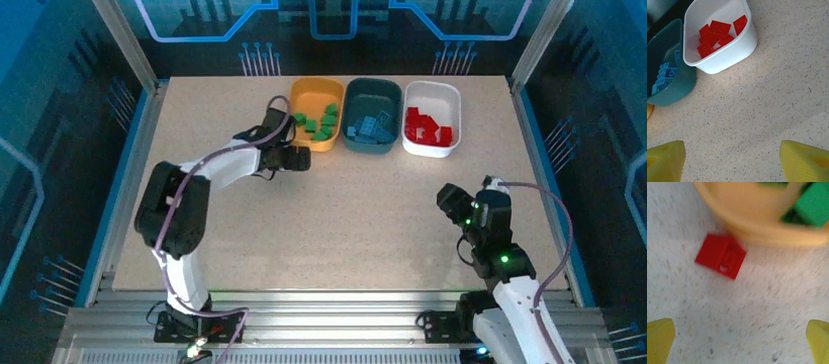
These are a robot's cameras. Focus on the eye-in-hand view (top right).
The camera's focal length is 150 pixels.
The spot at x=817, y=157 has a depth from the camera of 72 mm.
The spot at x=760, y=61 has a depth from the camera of 290 mm.
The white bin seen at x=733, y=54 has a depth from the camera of 279 mm.
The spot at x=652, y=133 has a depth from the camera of 369 mm.
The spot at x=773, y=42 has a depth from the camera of 293 mm.
